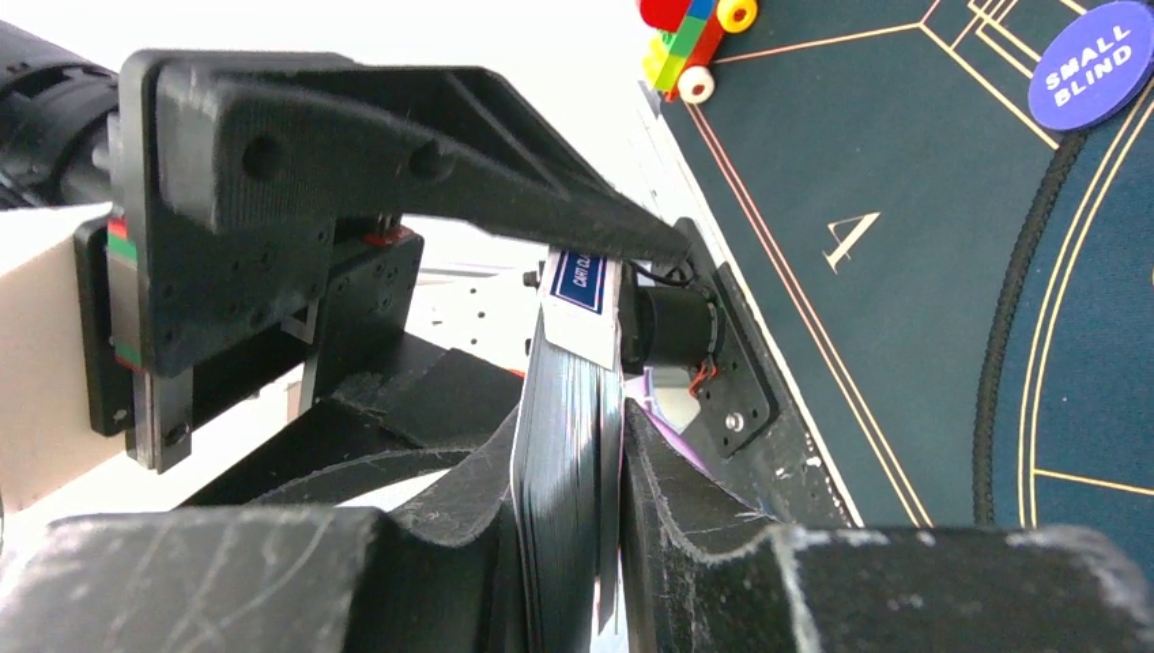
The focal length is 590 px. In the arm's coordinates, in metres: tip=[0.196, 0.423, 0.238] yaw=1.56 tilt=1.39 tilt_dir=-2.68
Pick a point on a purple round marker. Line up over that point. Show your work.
Purple round marker: pixel (1096, 67)
Spot straight below the gripper: (1095, 454)
Error right in the image ≈ 0.035 m
Error up in the image ≈ 0.145 m
Image right, in the arm's axes = (cos(yaw), sin(yaw)) = (cos(1.56), sin(1.56)) = (0.011, 1.000)
Image up, in the arm's axes = (-sin(yaw), cos(yaw)) = (-1.000, 0.011)
Move = error right · image right + error up · image up = 0.035 · (0.011, 1.000) + 0.145 · (-1.000, 0.011) = (-0.145, 0.037) m
New position = tip + move = (0.196, 0.423) + (-0.145, 0.037) = (0.051, 0.460) m
Length of the move = √((-0.145)² + 0.037²) = 0.150 m
Lined up to begin with (within 0.02 m)? 0.150 ≥ 0.02, so no
